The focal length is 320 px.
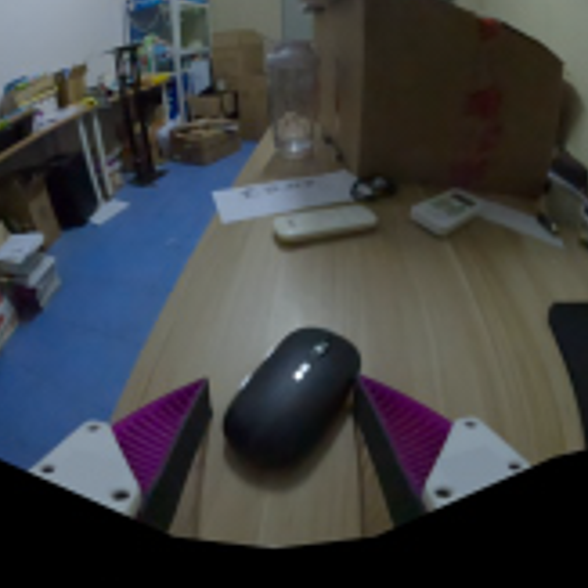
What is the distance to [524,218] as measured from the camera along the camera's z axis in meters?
0.397

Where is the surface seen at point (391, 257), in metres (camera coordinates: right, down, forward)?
(0.101, -0.036, 0.314)

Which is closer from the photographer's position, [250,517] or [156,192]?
[250,517]

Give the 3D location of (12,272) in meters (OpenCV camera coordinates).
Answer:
(-1.275, -0.057, 0.996)

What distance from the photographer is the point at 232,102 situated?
2698 mm

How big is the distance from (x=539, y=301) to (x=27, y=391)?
4.791 ft

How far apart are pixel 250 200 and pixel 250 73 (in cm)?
296.7

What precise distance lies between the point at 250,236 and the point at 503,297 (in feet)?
0.919

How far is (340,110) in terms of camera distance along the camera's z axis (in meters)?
0.480

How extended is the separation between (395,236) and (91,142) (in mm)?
2470

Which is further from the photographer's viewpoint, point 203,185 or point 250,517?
point 203,185

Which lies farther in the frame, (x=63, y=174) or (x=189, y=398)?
(x=63, y=174)

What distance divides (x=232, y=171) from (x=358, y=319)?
2.315 metres

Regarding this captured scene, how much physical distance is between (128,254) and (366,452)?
1.631m

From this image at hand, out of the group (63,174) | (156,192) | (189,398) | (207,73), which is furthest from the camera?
(207,73)

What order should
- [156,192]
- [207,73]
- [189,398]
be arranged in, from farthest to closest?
1. [207,73]
2. [156,192]
3. [189,398]

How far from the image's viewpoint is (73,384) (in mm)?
909

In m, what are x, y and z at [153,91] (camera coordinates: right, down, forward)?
(-1.296, -1.854, 2.272)

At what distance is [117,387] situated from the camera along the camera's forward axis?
934mm

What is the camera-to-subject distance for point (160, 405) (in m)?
0.119

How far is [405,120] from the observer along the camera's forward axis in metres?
0.375

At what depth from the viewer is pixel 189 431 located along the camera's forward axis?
11.7cm

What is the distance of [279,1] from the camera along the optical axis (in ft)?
7.596
